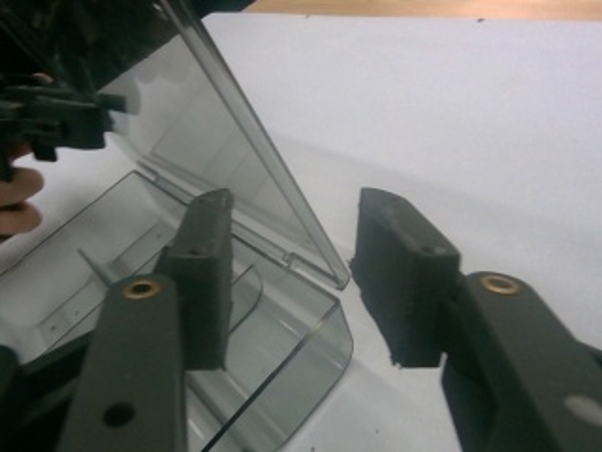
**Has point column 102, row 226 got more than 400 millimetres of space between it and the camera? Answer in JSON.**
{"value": false}

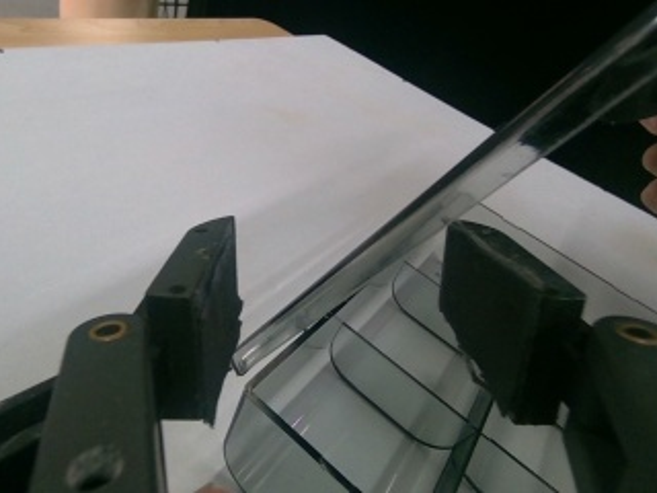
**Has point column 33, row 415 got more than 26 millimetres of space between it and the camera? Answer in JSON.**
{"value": true}

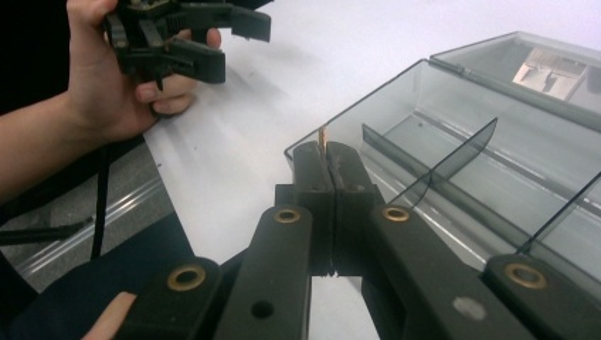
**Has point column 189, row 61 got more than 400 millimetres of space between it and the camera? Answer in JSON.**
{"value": false}

